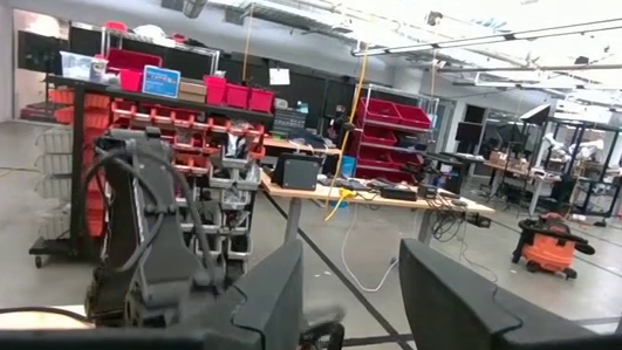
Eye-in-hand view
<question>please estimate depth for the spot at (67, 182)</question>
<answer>2.53 m</answer>
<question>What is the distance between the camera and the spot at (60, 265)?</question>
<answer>2.49 m</answer>
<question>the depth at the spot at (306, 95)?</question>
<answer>5.52 m</answer>
